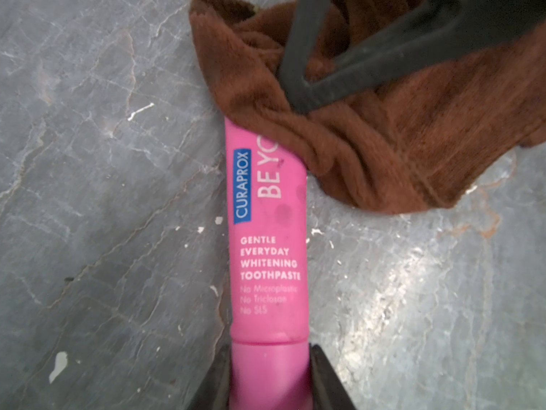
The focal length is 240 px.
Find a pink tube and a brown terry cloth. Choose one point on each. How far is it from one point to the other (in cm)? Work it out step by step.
Pink tube: pixel (270, 397), depth ≈ 7.2 cm
Brown terry cloth: pixel (395, 148), depth ≈ 10.7 cm
Difference across the image ≈ 9.6 cm
Depth difference = 10.7 - 7.2 = 3.5 cm
Total distance = sqrt(difference across the image^2 + depth difference^2) = sqrt(9.6^2 + 3.5^2) = 10.2 cm
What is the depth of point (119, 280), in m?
0.111
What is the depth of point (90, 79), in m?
0.132
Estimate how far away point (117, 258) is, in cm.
11.3
